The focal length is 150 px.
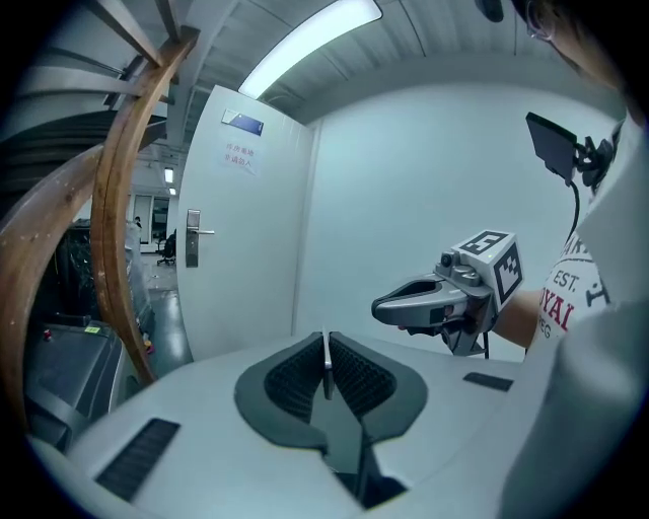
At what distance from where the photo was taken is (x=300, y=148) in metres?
1.131

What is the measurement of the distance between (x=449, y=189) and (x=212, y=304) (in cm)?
164.6

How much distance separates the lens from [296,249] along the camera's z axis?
1303 millimetres

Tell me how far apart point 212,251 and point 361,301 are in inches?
40.75

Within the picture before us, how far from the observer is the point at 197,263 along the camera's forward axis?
78.4cm

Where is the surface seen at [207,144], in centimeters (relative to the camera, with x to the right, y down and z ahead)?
(-71.9, -70.6, 66.5)

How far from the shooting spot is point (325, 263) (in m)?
1.177

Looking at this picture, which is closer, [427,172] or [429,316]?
[429,316]

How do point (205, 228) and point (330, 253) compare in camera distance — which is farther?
point (330, 253)

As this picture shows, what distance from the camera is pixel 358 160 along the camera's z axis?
38.65 inches

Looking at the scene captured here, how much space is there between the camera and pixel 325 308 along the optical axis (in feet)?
3.895

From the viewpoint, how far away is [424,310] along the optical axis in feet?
0.471

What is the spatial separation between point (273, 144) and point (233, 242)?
79.0cm

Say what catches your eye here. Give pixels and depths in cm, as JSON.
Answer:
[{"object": "white door", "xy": [238, 243], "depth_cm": 95.8}, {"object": "key", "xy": [328, 364], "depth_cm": 9.4}]

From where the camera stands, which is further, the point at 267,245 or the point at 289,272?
the point at 289,272

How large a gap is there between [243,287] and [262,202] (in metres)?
0.632

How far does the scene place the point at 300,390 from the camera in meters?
0.074

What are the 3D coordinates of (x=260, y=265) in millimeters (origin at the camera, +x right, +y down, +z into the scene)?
(-485, 42, 1094)
